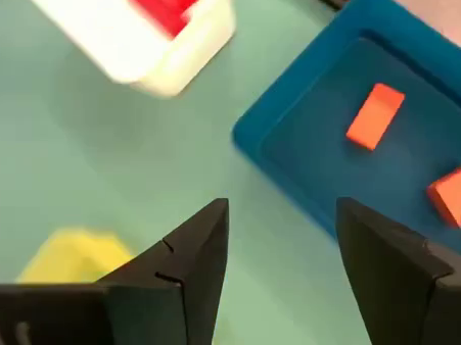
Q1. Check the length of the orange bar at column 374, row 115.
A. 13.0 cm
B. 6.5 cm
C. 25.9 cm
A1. B.

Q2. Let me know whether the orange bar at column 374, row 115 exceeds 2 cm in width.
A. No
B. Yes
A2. B.

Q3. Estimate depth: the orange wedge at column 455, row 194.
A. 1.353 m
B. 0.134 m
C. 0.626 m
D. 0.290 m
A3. D.

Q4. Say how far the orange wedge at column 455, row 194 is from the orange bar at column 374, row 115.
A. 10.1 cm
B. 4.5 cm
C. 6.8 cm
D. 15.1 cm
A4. A.

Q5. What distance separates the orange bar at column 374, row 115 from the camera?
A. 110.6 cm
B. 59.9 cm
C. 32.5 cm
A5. C.

